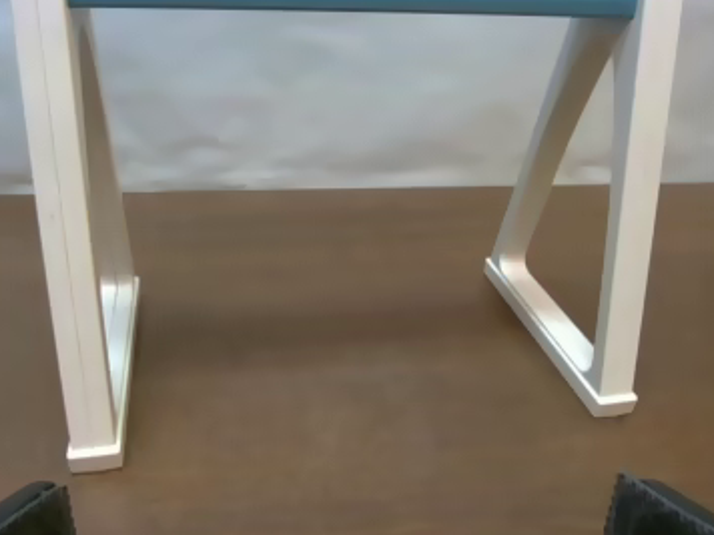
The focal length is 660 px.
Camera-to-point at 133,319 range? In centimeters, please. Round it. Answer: 42 centimetres
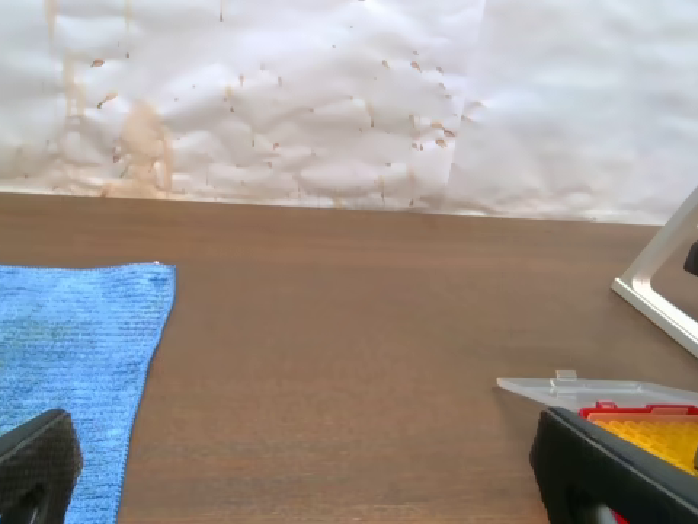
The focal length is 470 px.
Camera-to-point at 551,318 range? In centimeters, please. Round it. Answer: 48 centimetres
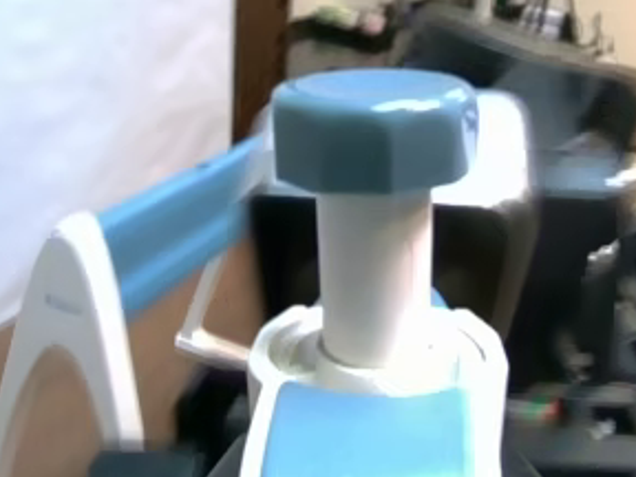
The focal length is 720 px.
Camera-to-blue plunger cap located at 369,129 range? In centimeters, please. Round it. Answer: 7 centimetres
